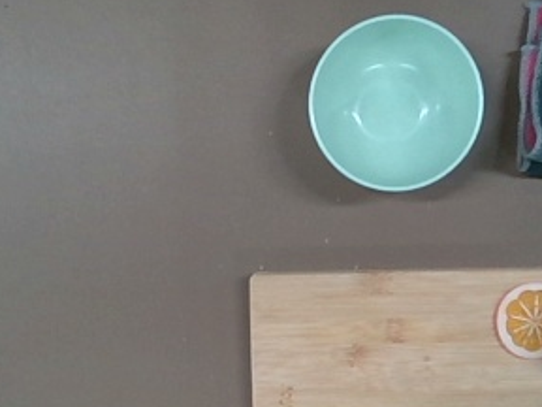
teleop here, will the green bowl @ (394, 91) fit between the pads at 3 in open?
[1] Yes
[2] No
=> [2]
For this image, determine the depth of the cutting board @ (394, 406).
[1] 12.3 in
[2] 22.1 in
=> [2]
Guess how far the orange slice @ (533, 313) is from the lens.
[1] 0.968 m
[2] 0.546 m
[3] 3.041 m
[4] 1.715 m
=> [2]
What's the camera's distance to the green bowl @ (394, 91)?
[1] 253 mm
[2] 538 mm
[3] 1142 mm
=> [2]
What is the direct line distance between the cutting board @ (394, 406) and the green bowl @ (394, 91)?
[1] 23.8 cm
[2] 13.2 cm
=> [1]
